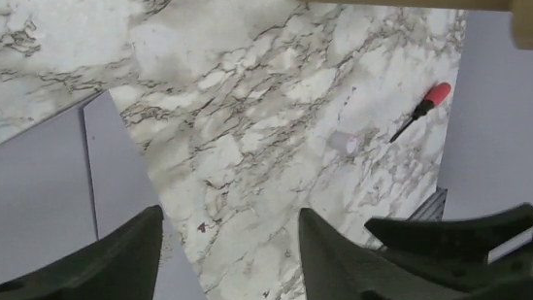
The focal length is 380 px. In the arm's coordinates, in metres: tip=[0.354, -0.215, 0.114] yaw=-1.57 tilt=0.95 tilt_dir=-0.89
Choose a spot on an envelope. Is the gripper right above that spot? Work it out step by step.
Envelope: at (61, 184)
Where the gripper would land: (103, 161)
Offset right in the image ≈ -0.024 m
Offset up in the image ≈ -0.007 m
Image right, in the arm's axes = (cos(yaw), sin(yaw)) = (cos(-1.57), sin(-1.57)) = (0.001, -1.000)
Image up, in the arm's axes = (-sin(yaw), cos(yaw)) = (1.000, 0.001)
Move = offset right × image right + offset up × image up = -0.024 × (0.001, -1.000) + (-0.007) × (1.000, 0.001) = (-0.007, 0.024) m
Goal = tip + move = (0.354, -0.215) + (-0.007, 0.024) = (0.347, -0.191) m
Length of the move = √((-0.007)² + 0.024²) = 0.025 m
Lined up (within 0.02 m)? 0.025 ≥ 0.02, so no
